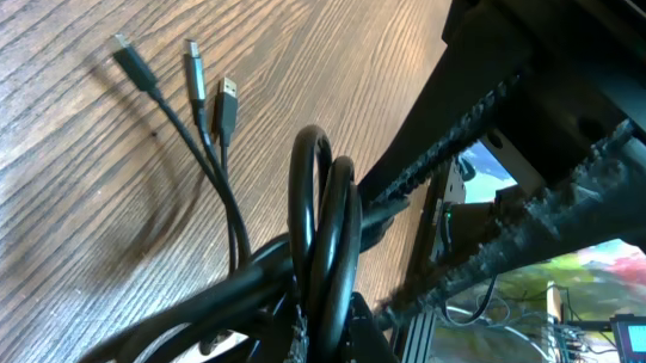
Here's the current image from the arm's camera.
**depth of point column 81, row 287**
Approximately 0.192m

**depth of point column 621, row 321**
Approximately 1.259m

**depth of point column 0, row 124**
Approximately 0.173m

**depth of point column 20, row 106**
Approximately 0.179m

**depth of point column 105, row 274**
Approximately 0.201m

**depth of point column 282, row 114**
Approximately 0.322m

